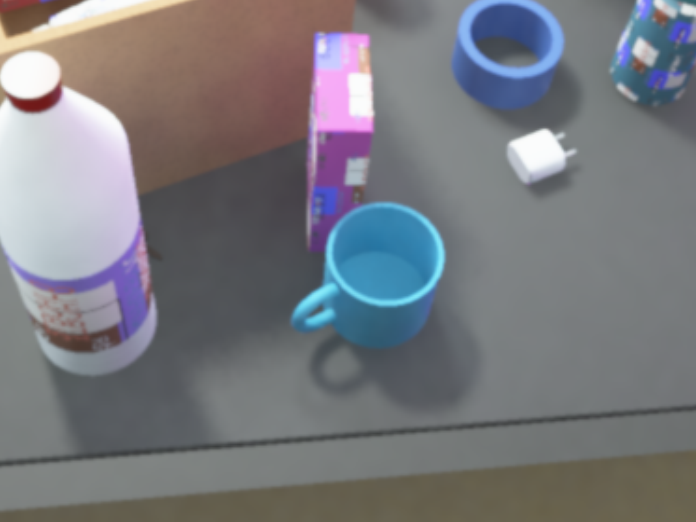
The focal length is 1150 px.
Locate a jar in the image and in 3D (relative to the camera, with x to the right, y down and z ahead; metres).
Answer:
(672, 21), at (0.273, -0.201, 0.935)

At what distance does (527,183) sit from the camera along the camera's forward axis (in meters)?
0.985

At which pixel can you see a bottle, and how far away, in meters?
[68, 219], 0.684 meters

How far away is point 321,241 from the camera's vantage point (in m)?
0.929

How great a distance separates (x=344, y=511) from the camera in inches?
23.06

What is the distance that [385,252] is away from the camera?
943 millimetres

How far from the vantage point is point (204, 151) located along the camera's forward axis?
3.108ft

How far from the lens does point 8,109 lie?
2.132 feet

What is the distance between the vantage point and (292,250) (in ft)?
3.096

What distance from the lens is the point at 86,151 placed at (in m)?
0.670
